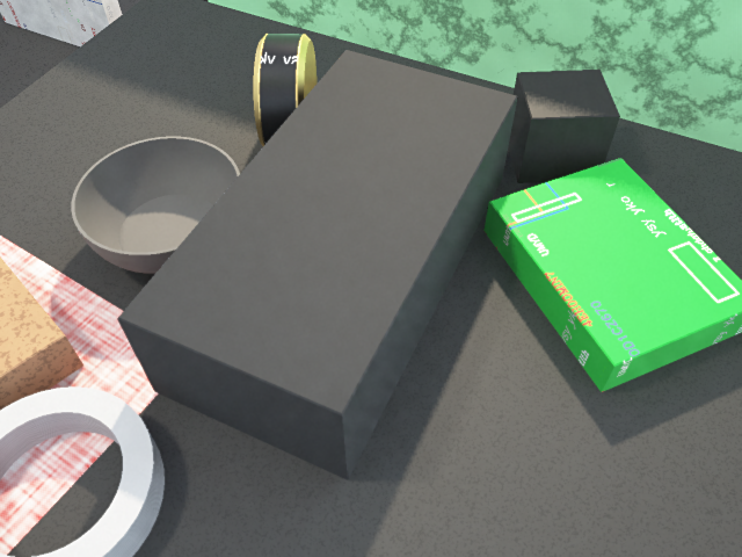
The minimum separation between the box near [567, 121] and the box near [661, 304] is 1.0 centimeters.
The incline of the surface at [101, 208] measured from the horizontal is 60 deg.
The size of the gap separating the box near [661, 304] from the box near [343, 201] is 0.5 centimeters.
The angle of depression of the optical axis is 52 deg.
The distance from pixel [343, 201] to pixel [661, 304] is 19.6 centimeters.
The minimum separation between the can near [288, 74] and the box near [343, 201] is 0.6 centimeters.
